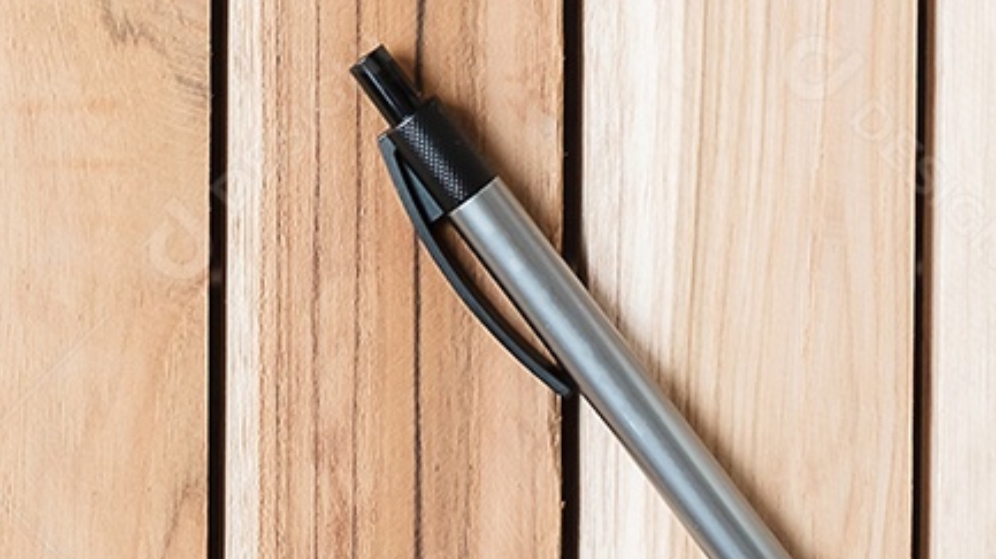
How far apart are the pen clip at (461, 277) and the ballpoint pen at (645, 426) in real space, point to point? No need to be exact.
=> approx. 0.03 metres
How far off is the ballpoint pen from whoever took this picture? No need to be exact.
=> approx. 0.50 metres
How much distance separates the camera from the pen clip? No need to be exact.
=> approx. 0.51 metres
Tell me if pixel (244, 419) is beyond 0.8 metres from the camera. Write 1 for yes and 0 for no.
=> 0
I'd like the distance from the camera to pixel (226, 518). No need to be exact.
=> approx. 0.51 metres
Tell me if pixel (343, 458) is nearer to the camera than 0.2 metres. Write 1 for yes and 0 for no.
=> 0
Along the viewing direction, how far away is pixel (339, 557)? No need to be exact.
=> approx. 0.51 metres
